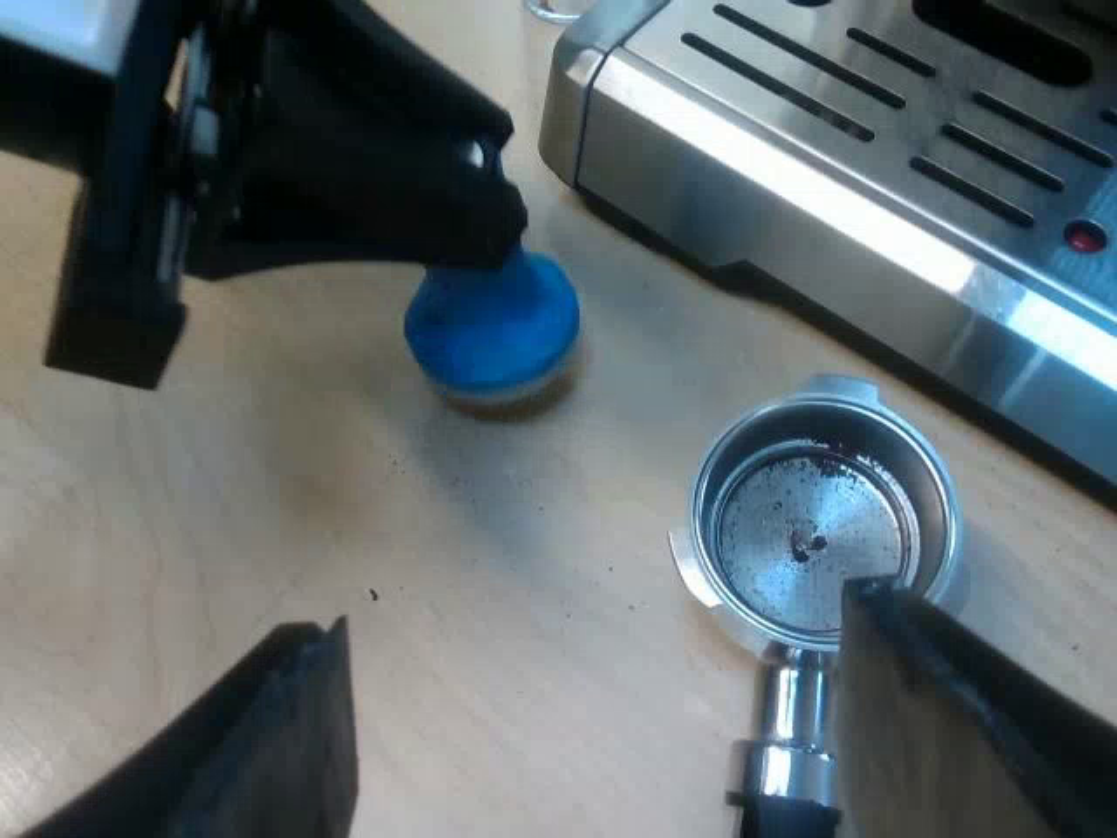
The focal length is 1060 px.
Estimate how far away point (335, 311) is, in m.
0.348
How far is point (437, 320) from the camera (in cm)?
30.0
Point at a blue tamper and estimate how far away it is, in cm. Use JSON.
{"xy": [493, 332], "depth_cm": 29.7}
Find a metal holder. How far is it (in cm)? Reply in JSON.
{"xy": [822, 524], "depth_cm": 25.5}
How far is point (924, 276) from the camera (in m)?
0.281
